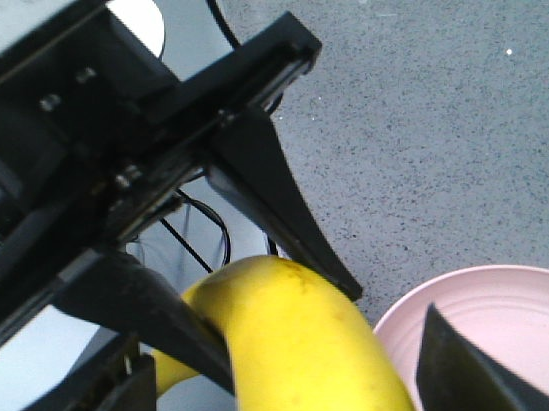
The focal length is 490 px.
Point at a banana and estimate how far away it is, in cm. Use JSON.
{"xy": [326, 410], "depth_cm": 9.6}
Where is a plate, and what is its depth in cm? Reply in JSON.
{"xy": [528, 315], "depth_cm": 33.1}
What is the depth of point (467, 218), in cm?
39.0
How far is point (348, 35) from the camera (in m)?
0.558
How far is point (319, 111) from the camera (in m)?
0.494
